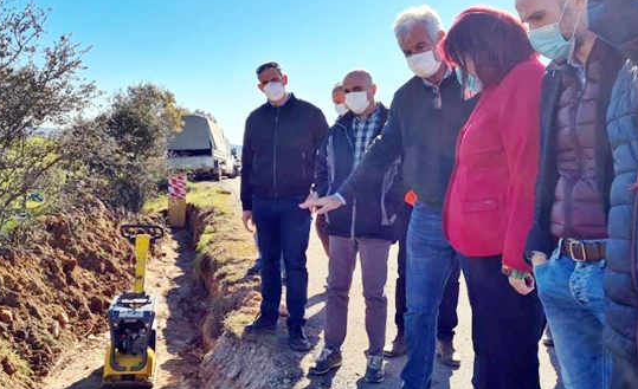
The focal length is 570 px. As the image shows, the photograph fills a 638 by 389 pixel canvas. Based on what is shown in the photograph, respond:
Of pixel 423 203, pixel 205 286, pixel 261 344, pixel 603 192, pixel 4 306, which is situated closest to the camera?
pixel 603 192

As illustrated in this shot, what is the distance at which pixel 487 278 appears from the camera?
2384 mm

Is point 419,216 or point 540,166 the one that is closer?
point 540,166

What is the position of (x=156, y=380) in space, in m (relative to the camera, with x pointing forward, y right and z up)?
(6.03, -1.72, -1.98)

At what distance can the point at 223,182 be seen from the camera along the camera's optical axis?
2326 cm

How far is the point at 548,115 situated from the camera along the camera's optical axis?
6.70 ft

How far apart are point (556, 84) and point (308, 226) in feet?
9.49

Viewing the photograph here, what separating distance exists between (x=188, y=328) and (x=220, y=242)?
2.25 m

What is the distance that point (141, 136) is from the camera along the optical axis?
589 inches

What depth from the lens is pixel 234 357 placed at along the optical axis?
5049mm

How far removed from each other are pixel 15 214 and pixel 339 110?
14.8ft

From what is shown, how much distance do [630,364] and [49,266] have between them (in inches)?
293

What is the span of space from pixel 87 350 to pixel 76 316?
751 mm

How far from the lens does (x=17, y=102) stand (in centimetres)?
743

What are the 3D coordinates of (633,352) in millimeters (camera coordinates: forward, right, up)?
(1409, 788, -397)

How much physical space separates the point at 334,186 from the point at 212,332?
289 cm

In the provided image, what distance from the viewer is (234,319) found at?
5.78 meters

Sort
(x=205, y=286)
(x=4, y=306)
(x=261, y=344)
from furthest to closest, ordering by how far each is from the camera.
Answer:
(x=205, y=286) > (x=4, y=306) > (x=261, y=344)

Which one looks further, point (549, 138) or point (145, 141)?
point (145, 141)

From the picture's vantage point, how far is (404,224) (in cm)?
423

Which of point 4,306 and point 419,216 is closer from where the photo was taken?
point 419,216

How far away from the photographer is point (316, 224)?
202 inches

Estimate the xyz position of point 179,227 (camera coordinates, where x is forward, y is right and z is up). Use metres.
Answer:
(14.27, -3.50, -0.83)
